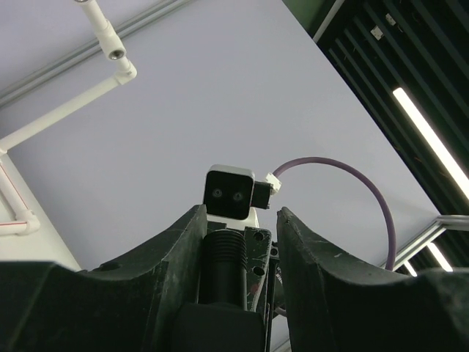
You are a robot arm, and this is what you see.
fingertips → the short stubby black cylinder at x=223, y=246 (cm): 2.5
